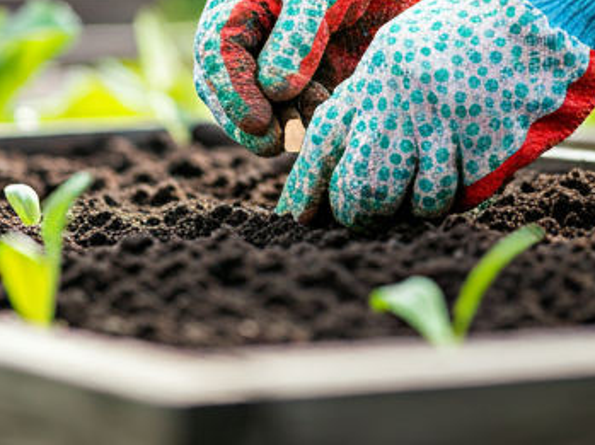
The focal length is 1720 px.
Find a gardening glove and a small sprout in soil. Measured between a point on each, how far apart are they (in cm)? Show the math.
Gardening glove: pixel (476, 77), depth ≈ 81.3 cm
Small sprout in soil: pixel (471, 295), depth ≈ 64.5 cm
Offset in the image plane ≈ 7.8 cm
Depth offset = 81.3 - 64.5 = 16.8 cm
Total distance = √(offset in the image plane² + depth offset²) = √(7.8² + 16.8²) = 18.5 cm
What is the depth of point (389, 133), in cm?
81.0
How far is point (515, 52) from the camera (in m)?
0.819
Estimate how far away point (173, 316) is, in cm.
67.1
